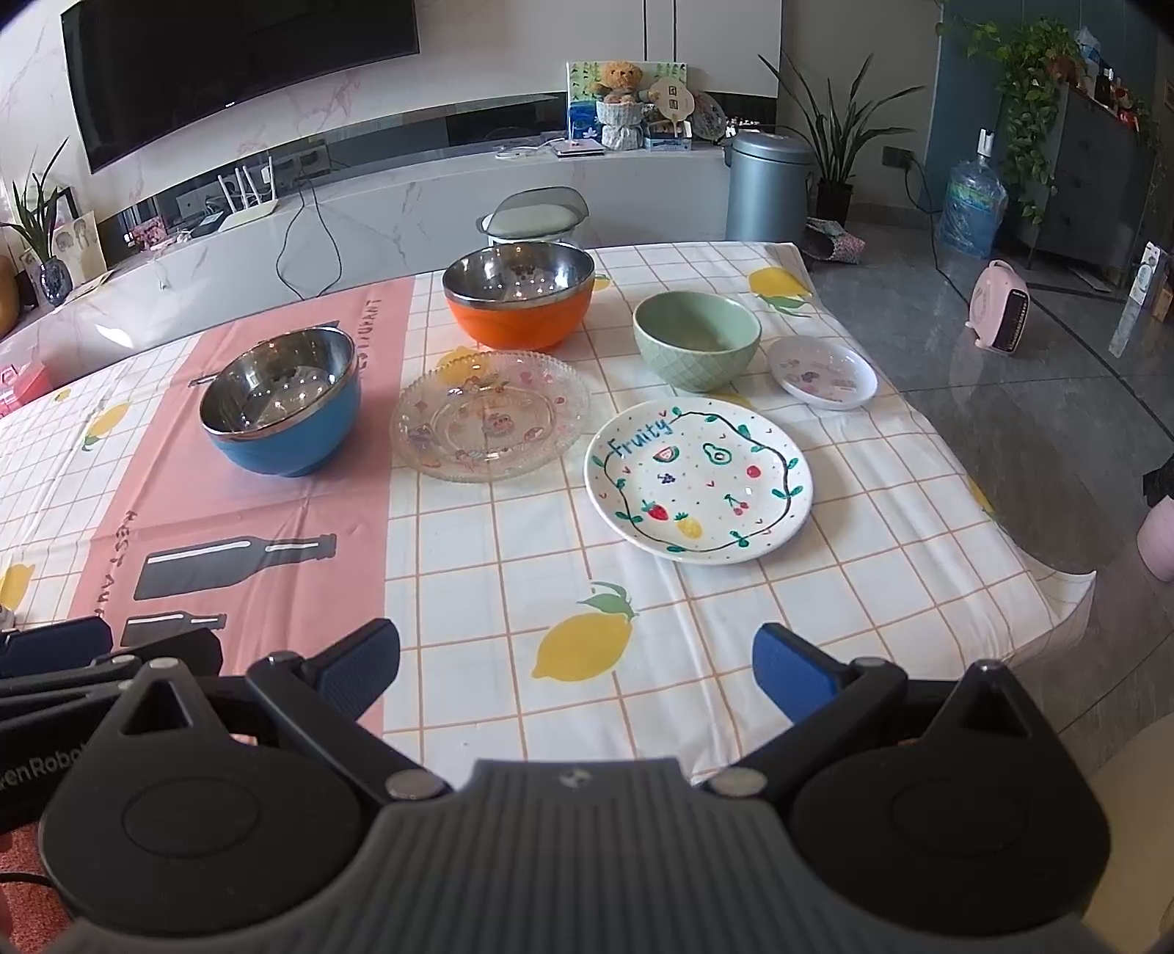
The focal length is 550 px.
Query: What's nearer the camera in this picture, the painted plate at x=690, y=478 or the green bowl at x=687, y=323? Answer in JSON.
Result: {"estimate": "painted plate"}
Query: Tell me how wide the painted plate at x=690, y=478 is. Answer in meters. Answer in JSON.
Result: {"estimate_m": 0.142}
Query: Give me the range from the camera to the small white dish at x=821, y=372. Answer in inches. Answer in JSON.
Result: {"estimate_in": 16.5}
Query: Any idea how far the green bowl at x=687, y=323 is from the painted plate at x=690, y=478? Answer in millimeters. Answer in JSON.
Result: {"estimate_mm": 153}
